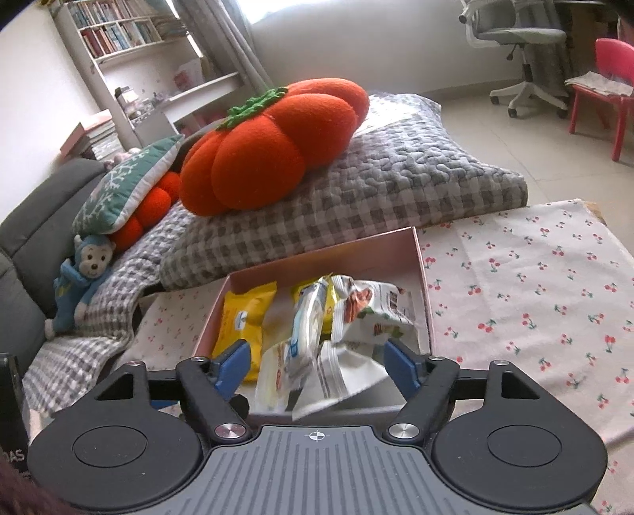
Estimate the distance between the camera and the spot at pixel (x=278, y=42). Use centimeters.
162.1
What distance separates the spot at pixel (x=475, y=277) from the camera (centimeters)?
28.3
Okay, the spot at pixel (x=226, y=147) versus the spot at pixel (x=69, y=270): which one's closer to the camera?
spot at pixel (x=226, y=147)
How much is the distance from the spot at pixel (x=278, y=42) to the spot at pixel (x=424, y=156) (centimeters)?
198.2
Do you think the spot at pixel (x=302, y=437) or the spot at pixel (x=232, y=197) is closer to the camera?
spot at pixel (x=302, y=437)
